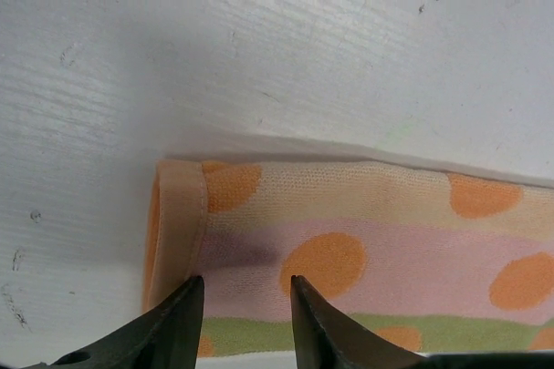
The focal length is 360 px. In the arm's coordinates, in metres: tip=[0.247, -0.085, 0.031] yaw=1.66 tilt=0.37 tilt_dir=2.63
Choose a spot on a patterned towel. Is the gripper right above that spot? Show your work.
Patterned towel: pixel (435, 259)
Spot straight below the gripper: (243, 262)
Offset right in the picture ≈ 0.106 m
Offset up in the picture ≈ -0.018 m
Picture right, in the arm's axes = (cos(yaw), sin(yaw)) = (cos(1.66), sin(1.66)) = (-0.089, 0.996)
Picture up, in the arm's axes = (-sin(yaw), cos(yaw)) = (-0.996, -0.089)
Move = offset right · picture right + offset up · picture up = 0.106 · (-0.089, 0.996) + (-0.018) · (-0.996, -0.089) = (0.008, 0.107) m
Goal = tip + move = (0.247, -0.085) + (0.008, 0.107) = (0.255, 0.022) m
Distance to move = √(0.008² + 0.107²) = 0.107 m
Lined up (within 0.02 m)? 0.107 ≥ 0.02, so no
